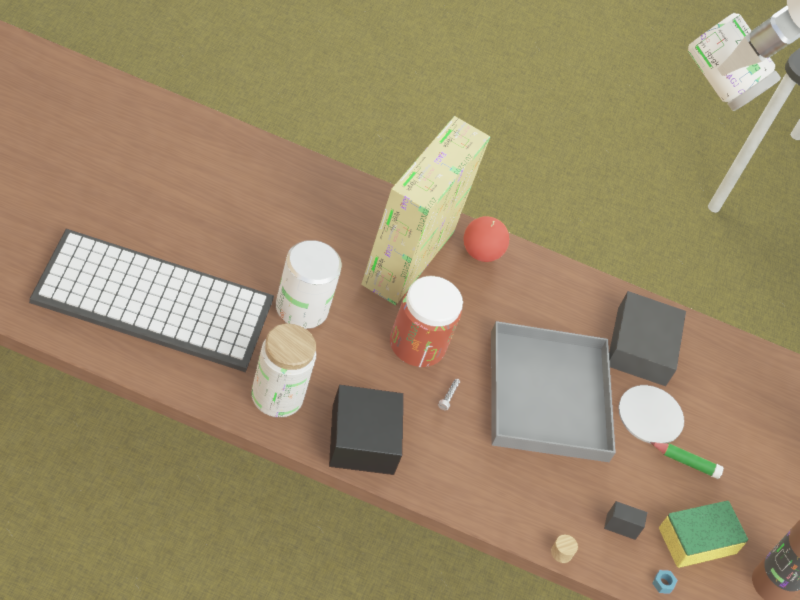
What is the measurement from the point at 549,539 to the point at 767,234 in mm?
1654

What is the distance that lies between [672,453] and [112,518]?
1.063m

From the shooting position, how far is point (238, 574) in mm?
2503

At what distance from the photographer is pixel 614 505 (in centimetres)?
185.4

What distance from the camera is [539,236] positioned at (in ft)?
10.283

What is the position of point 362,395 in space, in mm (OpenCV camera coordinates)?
(-49, 124, 1851)

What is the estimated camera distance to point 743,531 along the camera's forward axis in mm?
1866

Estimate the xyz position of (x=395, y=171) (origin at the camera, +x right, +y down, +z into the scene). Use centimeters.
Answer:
(-1.0, -28.5, 315.9)

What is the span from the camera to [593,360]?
2031mm

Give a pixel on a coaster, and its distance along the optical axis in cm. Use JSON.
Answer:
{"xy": [651, 414], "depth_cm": 199.4}

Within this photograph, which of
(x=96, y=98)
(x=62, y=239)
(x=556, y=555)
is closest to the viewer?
(x=556, y=555)

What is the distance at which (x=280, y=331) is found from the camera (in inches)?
70.61

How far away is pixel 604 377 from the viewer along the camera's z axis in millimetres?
2009

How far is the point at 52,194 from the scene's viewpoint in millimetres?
2006

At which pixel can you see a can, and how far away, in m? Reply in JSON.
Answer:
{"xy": [308, 283], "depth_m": 1.875}

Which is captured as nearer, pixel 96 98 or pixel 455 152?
pixel 455 152

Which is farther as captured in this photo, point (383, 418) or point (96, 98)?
point (96, 98)

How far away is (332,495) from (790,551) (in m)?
1.056

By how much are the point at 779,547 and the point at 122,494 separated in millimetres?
1228
